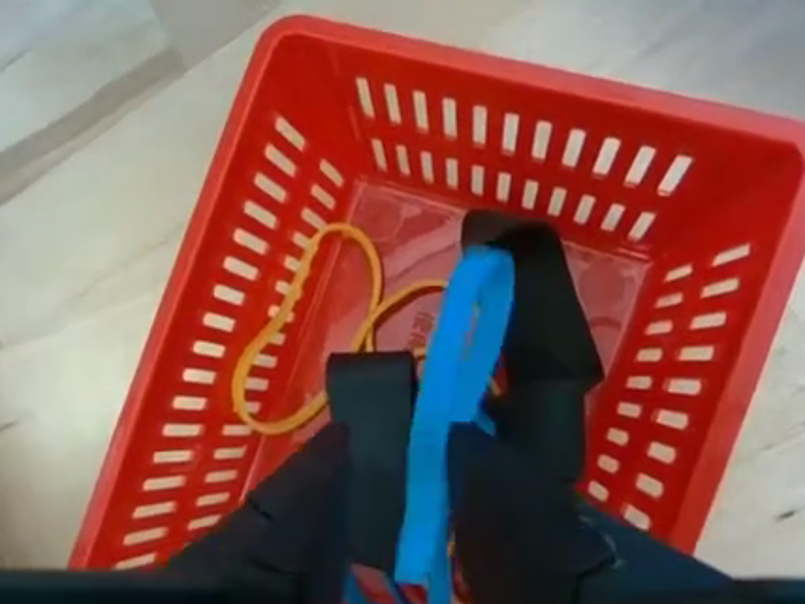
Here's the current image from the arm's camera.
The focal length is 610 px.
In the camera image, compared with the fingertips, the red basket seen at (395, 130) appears higher.
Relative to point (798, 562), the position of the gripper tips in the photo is higher.
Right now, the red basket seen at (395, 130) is 8.5 cm from the gripper tips.
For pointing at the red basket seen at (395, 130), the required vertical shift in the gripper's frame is up.
